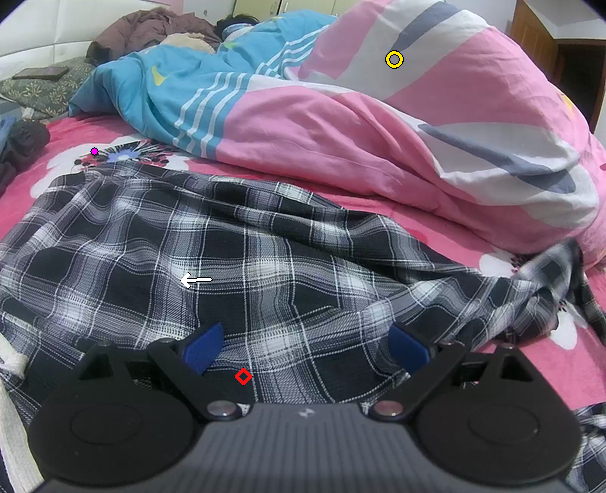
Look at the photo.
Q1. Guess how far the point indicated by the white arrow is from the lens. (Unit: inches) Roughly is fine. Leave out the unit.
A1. 6

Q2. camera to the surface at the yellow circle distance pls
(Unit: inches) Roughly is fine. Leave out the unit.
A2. 12

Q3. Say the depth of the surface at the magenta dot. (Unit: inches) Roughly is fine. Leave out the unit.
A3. 12

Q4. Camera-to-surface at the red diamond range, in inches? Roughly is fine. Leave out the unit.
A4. 5

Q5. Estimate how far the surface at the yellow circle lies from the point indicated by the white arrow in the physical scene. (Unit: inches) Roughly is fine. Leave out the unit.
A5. 15

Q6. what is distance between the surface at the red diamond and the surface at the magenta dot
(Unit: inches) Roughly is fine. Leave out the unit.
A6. 15

